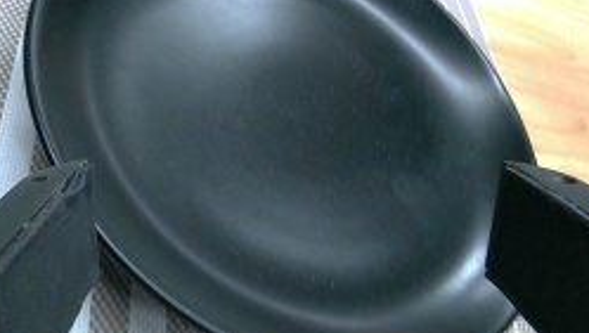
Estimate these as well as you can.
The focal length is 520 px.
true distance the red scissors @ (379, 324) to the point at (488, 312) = No red scissors in view
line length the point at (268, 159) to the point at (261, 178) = 0.009m
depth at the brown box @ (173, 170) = No brown box in view
